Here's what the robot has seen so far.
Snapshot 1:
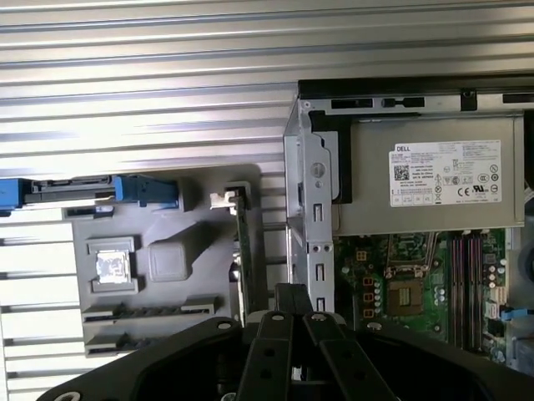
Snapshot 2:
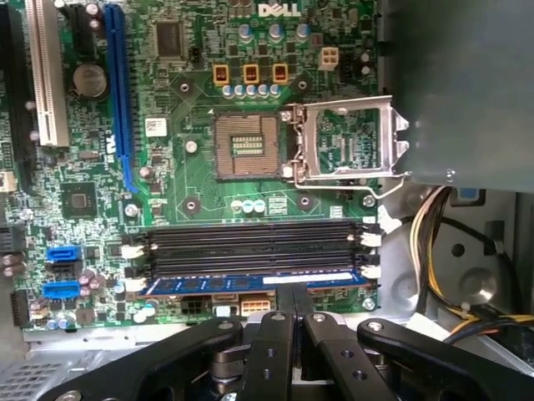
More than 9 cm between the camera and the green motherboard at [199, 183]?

Yes

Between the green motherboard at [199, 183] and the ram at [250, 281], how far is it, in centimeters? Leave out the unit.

7.1

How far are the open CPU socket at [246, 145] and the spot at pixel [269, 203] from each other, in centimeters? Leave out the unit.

4.0

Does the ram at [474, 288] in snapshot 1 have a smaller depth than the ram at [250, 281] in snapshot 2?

No

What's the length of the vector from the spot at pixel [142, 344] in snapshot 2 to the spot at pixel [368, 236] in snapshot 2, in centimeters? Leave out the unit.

17.2

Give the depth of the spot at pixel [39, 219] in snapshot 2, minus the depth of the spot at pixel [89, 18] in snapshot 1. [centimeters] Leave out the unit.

-15.5

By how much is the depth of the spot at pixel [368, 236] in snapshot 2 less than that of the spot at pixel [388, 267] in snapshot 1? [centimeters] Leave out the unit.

15.8

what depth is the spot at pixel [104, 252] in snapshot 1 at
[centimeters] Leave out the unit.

36.1

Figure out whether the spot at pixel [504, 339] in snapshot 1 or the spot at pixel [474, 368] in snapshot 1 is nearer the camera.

spot at pixel [474, 368] in snapshot 1

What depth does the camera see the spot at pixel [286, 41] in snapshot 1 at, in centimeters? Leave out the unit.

36.9

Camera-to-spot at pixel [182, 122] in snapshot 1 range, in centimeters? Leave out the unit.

37.3

